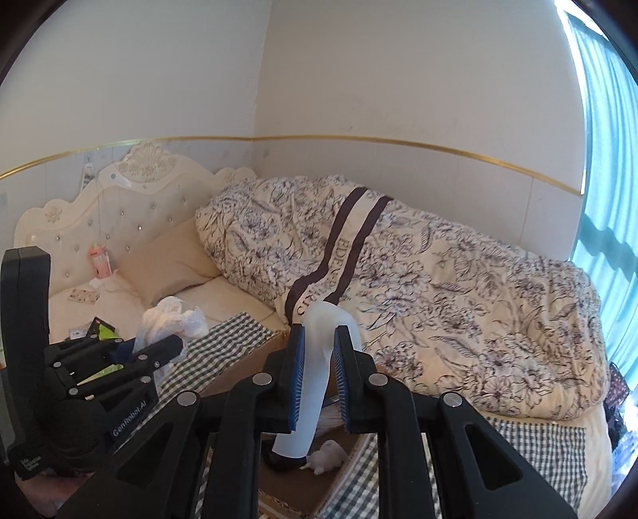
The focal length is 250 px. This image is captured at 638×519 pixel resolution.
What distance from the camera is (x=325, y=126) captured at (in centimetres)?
127.8

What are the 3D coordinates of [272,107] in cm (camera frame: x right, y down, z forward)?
(-32.1, -110.9, 142.3)

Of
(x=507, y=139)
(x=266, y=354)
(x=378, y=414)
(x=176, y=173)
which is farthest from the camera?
(x=176, y=173)

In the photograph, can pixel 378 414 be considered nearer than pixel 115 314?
Yes

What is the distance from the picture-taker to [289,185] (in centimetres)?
98.1

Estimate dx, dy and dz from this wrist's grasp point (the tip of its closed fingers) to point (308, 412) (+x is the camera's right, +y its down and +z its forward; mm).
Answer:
(-7, 45, -6)

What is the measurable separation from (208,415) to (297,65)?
1814mm

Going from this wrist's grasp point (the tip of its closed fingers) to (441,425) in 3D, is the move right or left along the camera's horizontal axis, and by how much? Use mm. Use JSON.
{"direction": "right", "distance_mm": 37}

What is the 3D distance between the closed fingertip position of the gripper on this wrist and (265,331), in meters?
0.56

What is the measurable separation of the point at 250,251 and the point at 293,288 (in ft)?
0.74

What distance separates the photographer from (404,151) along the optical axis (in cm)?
109.7

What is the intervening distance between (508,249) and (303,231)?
73.4 centimetres

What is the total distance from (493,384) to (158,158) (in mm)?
1590

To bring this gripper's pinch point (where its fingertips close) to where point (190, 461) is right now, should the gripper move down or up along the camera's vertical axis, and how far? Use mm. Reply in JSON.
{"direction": "down", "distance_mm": 16}

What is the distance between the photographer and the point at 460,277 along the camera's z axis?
0.66 m

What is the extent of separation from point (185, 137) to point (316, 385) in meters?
1.52

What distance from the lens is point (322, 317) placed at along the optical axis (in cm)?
14.2

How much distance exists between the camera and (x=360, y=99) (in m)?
1.12

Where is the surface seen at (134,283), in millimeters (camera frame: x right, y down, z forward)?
(-684, 57, 726)

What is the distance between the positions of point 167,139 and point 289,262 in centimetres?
106.2

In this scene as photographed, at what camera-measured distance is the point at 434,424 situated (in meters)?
0.06

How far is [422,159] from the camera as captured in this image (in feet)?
3.48

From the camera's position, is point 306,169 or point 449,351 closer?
point 449,351

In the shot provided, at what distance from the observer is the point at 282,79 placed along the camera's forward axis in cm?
130.8

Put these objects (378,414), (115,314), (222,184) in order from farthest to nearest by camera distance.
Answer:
1. (222,184)
2. (115,314)
3. (378,414)

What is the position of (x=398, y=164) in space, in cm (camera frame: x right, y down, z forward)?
(40.8, -52.9, 113.3)

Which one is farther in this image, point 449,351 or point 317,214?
point 317,214
